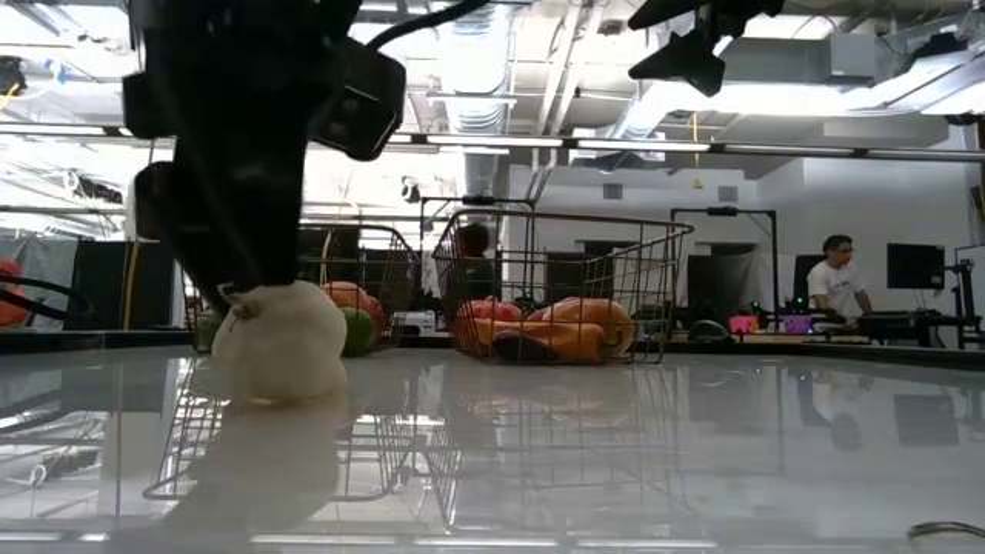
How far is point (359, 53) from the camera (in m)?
0.24
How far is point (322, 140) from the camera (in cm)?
26.2
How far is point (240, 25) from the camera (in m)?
0.16
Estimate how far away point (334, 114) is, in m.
0.24
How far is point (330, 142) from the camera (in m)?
0.26
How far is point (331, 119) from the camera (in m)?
0.25
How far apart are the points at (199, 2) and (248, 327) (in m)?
0.12
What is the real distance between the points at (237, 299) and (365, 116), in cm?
10.5
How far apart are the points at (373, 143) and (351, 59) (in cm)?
4.4
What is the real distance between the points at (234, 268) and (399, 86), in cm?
11.5
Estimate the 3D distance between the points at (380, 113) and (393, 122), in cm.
1.0
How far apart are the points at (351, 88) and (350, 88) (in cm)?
0.1
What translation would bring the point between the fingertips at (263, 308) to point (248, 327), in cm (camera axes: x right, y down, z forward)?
-1.6, 0.9, 2.1
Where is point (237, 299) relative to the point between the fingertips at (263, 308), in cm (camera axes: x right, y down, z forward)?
-2.2, -0.3, 2.3
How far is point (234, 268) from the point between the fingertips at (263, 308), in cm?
4.2
